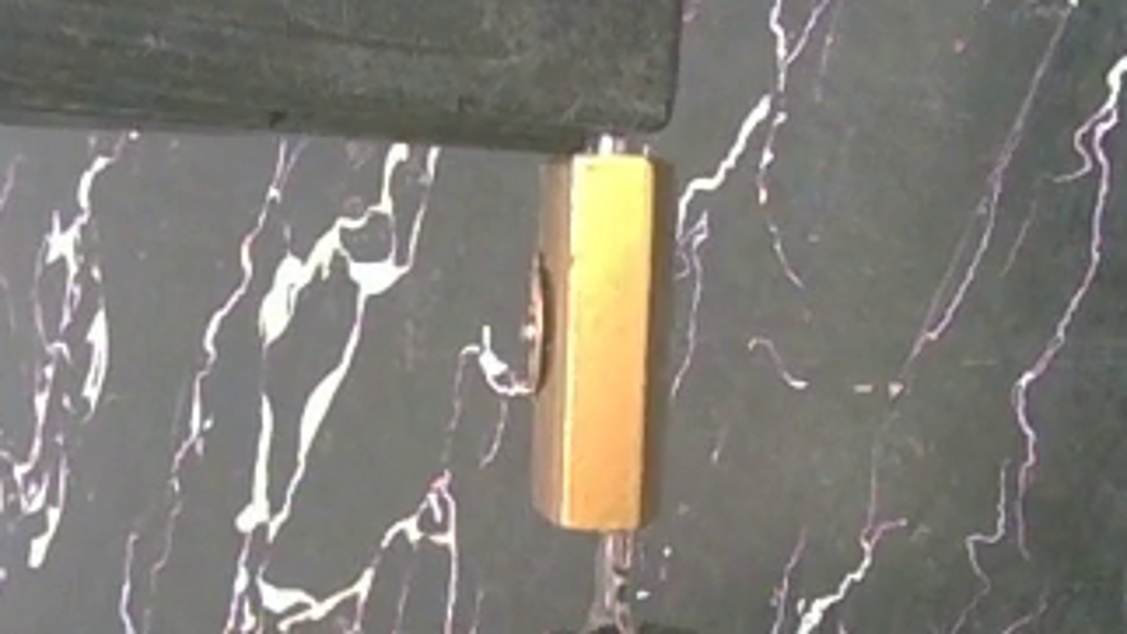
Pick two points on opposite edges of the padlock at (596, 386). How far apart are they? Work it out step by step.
Real size ≈ 3.0 cm
Edges: (591, 530), (606, 155)
Size in the image = sqrt((606 - 591)^2 + (530 - 155)^2) = 375 px
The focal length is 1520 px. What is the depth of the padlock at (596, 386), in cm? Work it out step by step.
Depth = focal length * real size / size in the image = 1520 * 3.0 / 375 = 12.2 cm
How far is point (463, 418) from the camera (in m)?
0.285
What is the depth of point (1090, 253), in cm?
19.6
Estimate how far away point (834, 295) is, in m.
0.225
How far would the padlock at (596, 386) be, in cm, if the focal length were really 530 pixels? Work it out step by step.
Depth = focal length * real size / size in the image = 530 * 3.0 / 375 = 4.2 cm
